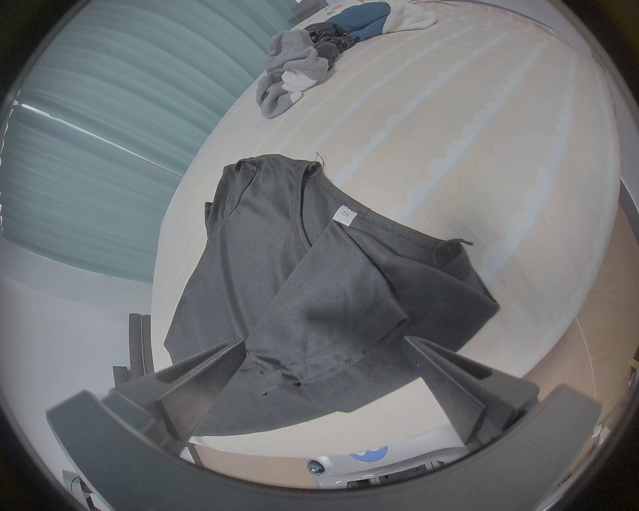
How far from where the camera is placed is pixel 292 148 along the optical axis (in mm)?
238

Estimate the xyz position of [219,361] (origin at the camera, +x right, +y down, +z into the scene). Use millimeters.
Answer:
(-45, 48, 64)

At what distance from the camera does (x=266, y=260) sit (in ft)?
0.654

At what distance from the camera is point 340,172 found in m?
0.176

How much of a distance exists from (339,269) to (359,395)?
0.101 m

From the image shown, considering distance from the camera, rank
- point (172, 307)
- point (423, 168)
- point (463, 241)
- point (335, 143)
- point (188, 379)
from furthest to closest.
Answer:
point (172, 307) > point (335, 143) > point (423, 168) > point (463, 241) > point (188, 379)

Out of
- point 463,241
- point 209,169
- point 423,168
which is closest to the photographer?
point 463,241

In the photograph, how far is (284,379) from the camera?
137 millimetres

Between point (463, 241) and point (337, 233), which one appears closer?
point (463, 241)

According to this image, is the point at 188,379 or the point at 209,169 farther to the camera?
the point at 209,169

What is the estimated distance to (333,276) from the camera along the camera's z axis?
145 millimetres

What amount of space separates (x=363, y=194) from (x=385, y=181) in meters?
0.024

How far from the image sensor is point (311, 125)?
0.229 meters

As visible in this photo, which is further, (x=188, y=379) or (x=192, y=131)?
(x=192, y=131)

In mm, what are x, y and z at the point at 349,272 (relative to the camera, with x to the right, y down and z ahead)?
(24, 13, 137)

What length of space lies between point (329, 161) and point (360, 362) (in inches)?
8.05

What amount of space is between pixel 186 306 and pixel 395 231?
1.423ft

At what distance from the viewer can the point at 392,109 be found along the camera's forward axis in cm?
15.7

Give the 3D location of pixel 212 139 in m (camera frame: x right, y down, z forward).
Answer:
(-0.572, -0.619, 0.724)

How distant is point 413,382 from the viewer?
0.095m

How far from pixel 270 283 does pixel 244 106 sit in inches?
31.46

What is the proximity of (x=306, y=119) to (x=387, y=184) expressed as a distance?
0.206 meters

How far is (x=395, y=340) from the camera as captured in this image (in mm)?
104
